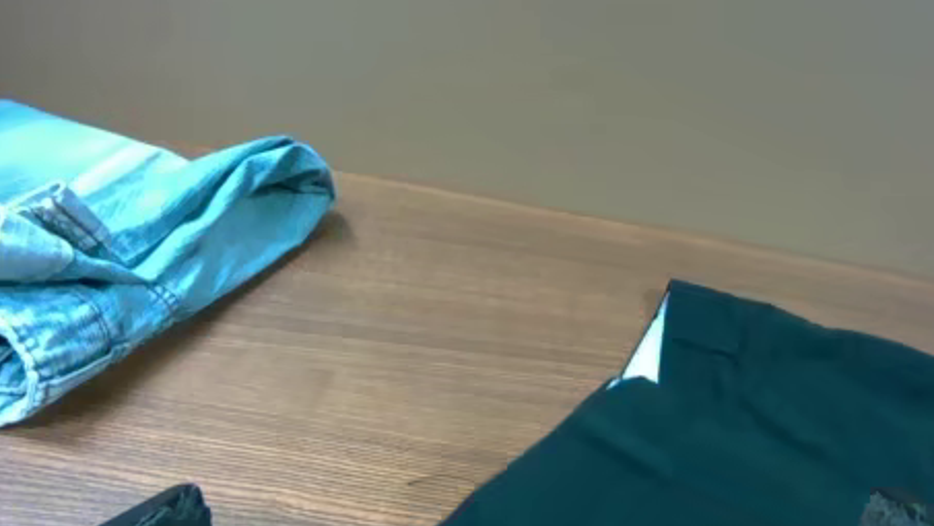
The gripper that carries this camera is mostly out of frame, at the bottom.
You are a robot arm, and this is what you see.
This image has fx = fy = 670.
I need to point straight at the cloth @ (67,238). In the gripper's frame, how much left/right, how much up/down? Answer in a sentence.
To line the gripper up with the cloth @ (67,238) in its own frame, it should move 22.1cm to the left and 4.5cm down.
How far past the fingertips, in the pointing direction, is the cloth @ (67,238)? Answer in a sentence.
The gripper's remaining advance to be level with the cloth @ (67,238) is 21.5cm.
